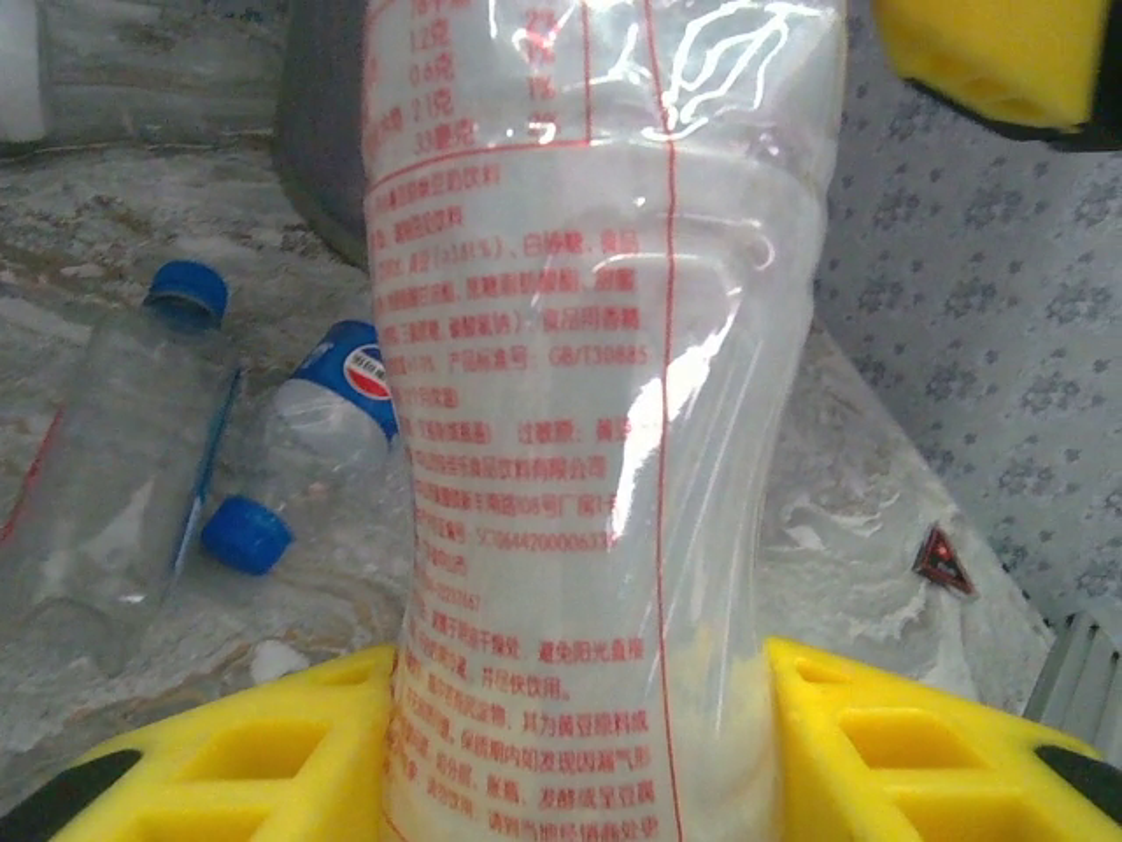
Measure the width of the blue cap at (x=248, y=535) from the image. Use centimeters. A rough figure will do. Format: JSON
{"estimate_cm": 3}
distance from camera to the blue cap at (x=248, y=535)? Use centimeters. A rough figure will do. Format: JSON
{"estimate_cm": 26}
